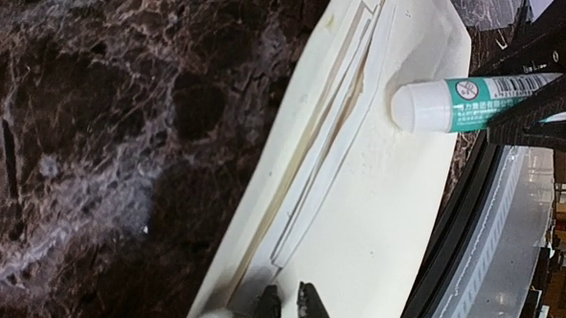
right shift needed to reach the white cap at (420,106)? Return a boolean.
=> True
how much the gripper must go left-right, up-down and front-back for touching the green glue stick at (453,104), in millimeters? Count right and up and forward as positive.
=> (67, 45, 51)
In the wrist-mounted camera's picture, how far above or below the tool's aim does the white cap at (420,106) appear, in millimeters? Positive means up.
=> 42
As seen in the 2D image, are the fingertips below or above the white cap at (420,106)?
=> Below
